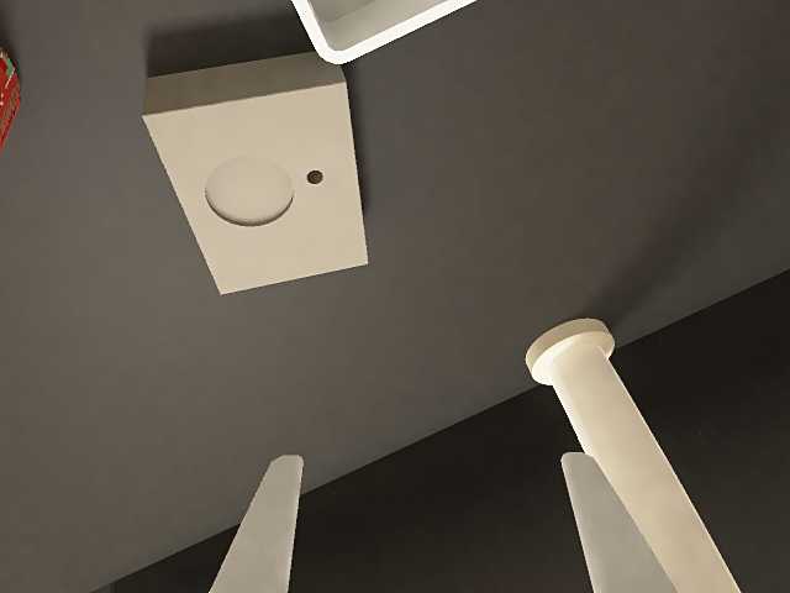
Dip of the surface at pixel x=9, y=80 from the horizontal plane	90 degrees
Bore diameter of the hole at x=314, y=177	1 centimeter
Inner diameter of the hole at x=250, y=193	5 centimeters
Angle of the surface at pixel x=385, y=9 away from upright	0 degrees
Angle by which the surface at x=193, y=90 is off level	90 degrees
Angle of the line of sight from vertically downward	50 degrees
